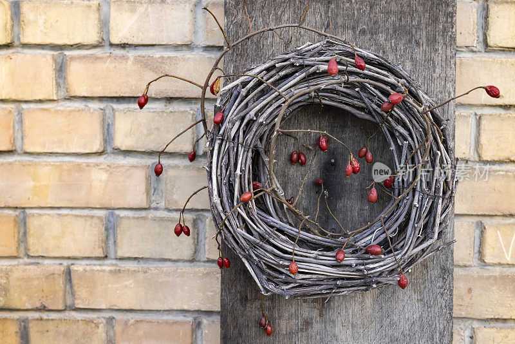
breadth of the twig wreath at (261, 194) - 32.7 cm
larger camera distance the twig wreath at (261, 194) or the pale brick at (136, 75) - the pale brick
